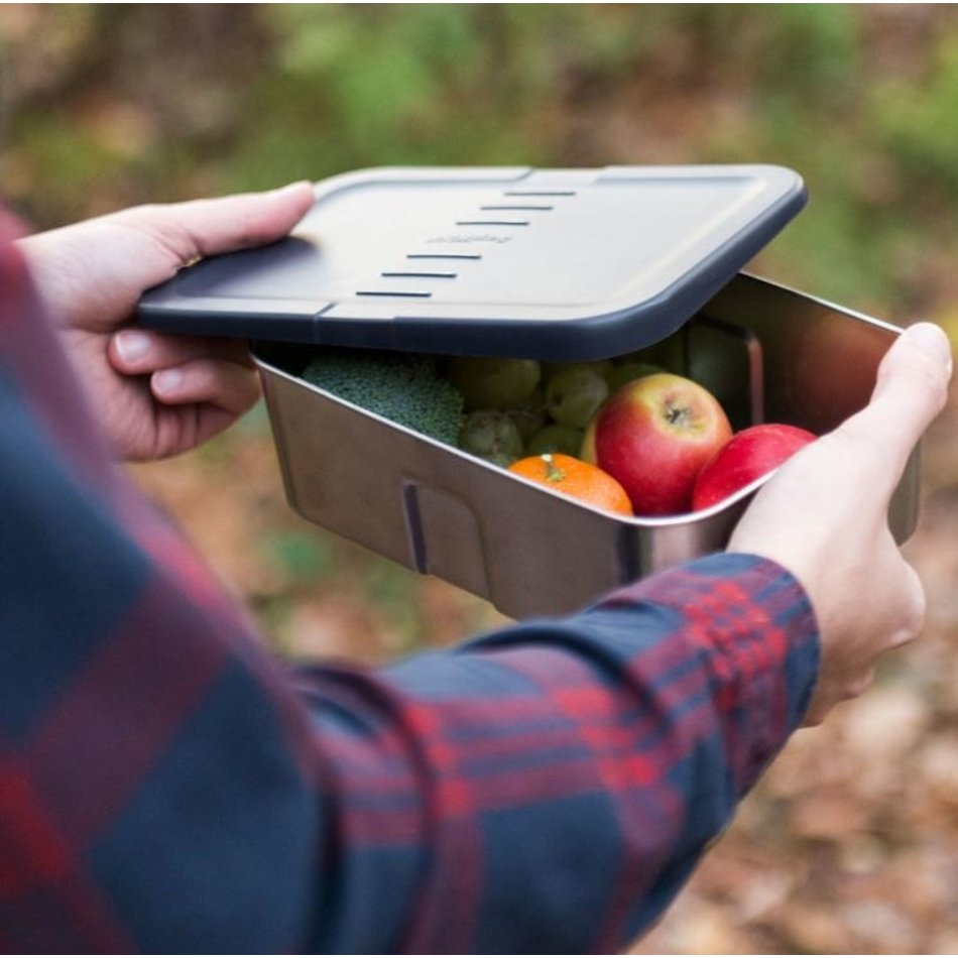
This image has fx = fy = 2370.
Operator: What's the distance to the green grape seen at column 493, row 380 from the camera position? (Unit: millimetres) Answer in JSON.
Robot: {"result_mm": 852}
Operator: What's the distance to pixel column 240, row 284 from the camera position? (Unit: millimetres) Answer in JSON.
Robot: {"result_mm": 851}
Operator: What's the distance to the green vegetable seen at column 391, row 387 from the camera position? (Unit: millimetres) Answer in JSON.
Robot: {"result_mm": 818}
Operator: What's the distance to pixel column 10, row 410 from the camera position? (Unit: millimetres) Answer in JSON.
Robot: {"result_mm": 539}
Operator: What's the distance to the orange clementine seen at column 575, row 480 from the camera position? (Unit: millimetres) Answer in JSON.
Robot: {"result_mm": 798}
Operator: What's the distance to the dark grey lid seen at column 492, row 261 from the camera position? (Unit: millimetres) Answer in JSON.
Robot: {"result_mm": 806}
